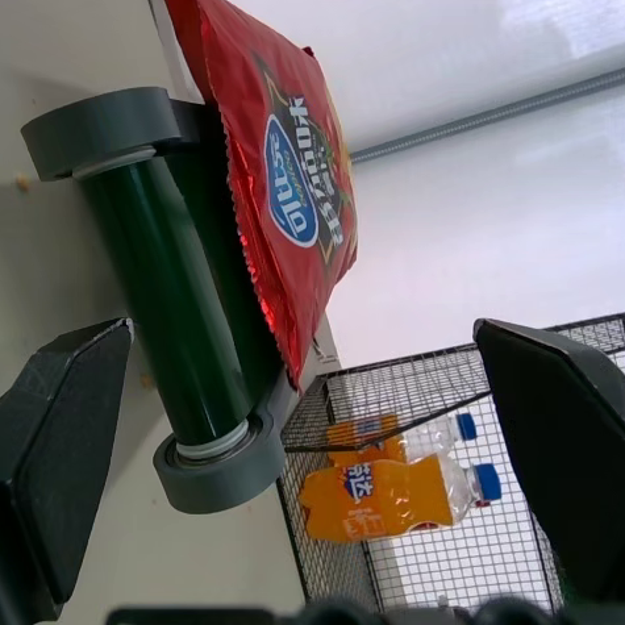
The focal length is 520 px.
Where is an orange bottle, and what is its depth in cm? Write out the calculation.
Pixel: (378, 499)
Endpoints: (308, 508), (499, 481)
Size in the image = sqrt((499 - 308)**2 + (508 - 481)**2) = 193 px
Actual size ~ 15.8 cm
Distance = focal length * actual size / size in the image = 520 * 15.8 / 193 = 42.6 cm
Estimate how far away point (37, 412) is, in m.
0.068
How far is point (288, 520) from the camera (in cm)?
40.5
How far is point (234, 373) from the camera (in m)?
0.161
